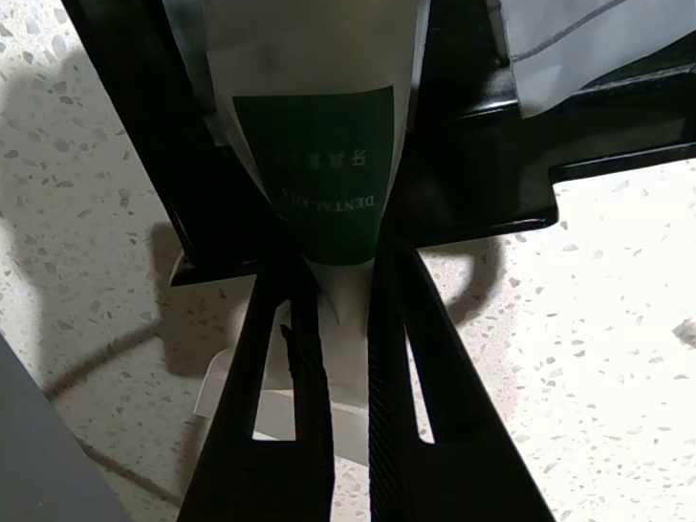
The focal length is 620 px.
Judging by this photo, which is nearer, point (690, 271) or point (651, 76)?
point (651, 76)

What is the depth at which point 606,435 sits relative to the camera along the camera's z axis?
22.8cm

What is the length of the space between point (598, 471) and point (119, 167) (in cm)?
20.2

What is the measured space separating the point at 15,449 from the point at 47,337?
3.398ft

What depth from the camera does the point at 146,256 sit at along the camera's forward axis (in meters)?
0.193

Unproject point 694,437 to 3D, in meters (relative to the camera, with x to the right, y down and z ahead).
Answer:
(0.120, 0.062, 0.227)

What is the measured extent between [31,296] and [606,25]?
0.606 feet

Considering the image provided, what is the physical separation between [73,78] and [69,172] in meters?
0.029

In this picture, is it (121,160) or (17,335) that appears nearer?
(121,160)

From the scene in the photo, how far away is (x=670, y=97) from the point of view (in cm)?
14.4

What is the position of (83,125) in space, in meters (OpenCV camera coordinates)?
(-0.073, -0.038, 0.169)

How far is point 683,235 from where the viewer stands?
183 millimetres

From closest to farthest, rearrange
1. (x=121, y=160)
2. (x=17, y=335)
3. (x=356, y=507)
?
(x=121, y=160), (x=17, y=335), (x=356, y=507)

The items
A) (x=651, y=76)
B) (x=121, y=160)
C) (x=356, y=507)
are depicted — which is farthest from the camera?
(x=356, y=507)

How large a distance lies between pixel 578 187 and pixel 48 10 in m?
0.146

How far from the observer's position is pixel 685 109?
0.145m

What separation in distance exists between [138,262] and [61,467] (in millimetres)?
1088

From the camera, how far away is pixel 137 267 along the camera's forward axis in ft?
0.639

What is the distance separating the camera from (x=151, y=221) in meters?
0.185

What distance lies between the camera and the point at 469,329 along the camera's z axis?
0.204 metres

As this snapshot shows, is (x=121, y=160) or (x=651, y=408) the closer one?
(x=121, y=160)

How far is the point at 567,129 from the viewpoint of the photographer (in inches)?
5.79

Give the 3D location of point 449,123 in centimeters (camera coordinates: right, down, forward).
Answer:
(2.3, -3.1, 14.8)
